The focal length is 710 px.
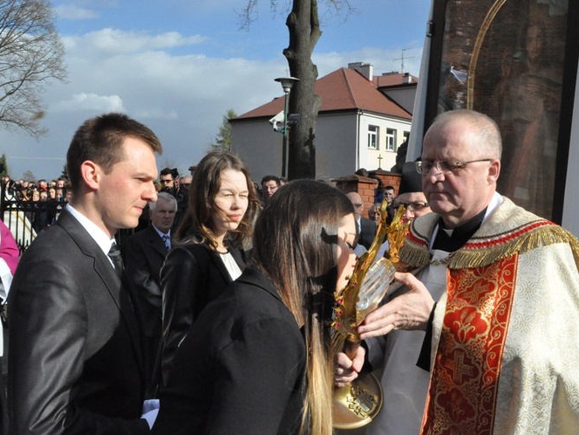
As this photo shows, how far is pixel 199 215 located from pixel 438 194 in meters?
1.46

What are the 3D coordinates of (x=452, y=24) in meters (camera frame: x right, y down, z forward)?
(1.24, -1.47, 5.35)

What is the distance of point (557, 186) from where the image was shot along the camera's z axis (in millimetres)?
4145

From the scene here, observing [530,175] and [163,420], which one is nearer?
[163,420]

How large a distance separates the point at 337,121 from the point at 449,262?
41.3 m

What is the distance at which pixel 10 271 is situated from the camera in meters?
5.08

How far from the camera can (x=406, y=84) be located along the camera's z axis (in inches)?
1904

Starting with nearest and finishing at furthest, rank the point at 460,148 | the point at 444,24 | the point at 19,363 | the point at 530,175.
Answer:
the point at 19,363
the point at 460,148
the point at 530,175
the point at 444,24

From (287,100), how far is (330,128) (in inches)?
1161

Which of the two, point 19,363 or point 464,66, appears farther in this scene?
point 464,66

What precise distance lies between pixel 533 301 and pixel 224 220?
1.77 meters

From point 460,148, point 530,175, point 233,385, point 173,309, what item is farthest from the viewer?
point 530,175

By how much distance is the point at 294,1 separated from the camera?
14.7m

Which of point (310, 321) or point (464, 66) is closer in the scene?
point (310, 321)

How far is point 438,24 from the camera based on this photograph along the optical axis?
5466 millimetres

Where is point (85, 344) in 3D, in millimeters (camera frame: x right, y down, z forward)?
(-664, 414, 2314)

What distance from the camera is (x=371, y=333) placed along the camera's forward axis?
236 centimetres

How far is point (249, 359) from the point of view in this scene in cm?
174

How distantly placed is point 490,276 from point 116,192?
4.94 feet

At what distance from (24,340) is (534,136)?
3.41m

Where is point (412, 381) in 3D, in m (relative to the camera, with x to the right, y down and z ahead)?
(0.52, 0.70, 2.99)

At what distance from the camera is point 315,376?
1949 mm

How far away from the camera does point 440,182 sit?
2922mm
